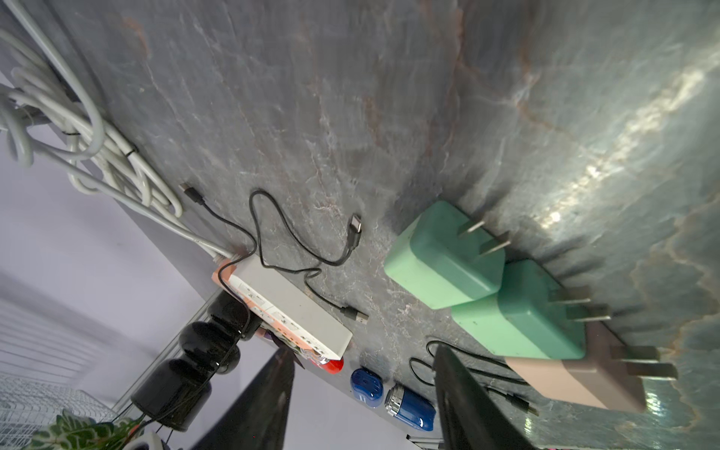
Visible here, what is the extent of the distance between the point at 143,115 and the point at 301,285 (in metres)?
0.204

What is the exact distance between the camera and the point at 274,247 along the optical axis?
25.6cm

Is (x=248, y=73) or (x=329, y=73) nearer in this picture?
(x=329, y=73)

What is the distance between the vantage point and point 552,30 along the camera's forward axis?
71 millimetres

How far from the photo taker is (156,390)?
0.349 m

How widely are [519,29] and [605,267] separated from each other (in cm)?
9.8

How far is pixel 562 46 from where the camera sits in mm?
72

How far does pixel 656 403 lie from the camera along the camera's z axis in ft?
0.491

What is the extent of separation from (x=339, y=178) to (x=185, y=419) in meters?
0.430

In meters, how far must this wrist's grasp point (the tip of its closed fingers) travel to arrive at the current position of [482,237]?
0.074

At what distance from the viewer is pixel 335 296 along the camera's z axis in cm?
26.5

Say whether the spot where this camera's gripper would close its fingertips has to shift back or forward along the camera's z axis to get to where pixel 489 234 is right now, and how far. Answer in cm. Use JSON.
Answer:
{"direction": "forward", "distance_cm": 3.0}

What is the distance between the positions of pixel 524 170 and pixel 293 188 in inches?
5.31

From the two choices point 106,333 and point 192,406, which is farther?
point 106,333

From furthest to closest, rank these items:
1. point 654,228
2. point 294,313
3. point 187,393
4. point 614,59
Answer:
point 187,393 > point 294,313 > point 654,228 > point 614,59

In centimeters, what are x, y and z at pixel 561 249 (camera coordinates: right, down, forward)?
(8.9, 1.3, 11.2)

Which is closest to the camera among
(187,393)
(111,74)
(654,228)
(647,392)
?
(654,228)

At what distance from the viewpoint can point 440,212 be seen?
0.117m

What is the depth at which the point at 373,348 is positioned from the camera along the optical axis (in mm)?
317

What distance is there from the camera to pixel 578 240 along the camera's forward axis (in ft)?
0.347

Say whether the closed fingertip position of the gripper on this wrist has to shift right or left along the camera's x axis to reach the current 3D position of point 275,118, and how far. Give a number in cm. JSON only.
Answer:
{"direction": "left", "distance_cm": 4.9}

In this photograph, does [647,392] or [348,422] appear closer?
[647,392]

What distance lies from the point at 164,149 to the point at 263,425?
24.5cm

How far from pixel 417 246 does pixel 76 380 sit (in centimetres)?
85.5

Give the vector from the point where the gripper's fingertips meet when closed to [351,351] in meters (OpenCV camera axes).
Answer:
(-0.015, 0.135, 0.281)

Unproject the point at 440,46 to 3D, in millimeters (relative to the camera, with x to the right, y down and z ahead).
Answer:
(27, -54, 85)

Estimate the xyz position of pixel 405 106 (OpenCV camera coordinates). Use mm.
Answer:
(18, -43, 103)
